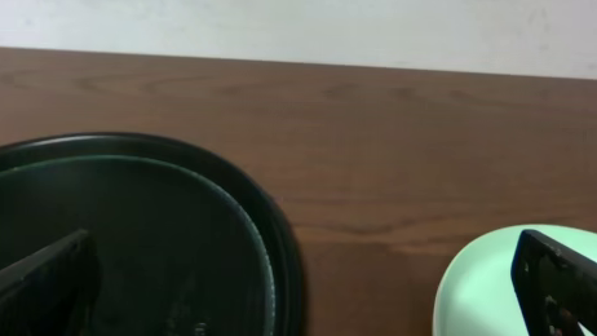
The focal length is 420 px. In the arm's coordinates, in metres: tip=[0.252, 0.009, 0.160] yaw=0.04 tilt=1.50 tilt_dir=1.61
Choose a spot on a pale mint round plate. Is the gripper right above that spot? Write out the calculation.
Pale mint round plate: at (480, 287)
Going straight down, the gripper lands: below the image
Gap right in the image ~ 0.115 m
Gap up in the image ~ 0.120 m
Image right, in the arm's axes = (cos(yaw), sin(yaw)) = (cos(0.04), sin(0.04)) = (0.999, 0.040)
Image up, in the arm's axes = (-sin(yaw), cos(yaw)) = (-0.040, 0.999)
Move = gap right * image right + gap up * image up = 0.115 * (0.999, 0.040) + 0.120 * (-0.040, 0.999) = (0.110, 0.124) m
Goal = tip + move = (0.252, 0.009) + (0.110, 0.124) = (0.362, 0.133) m
Length of the move = sqrt(0.110**2 + 0.124**2) = 0.166 m
Lined up (within 0.02 m)? 0.166 >= 0.02, so no
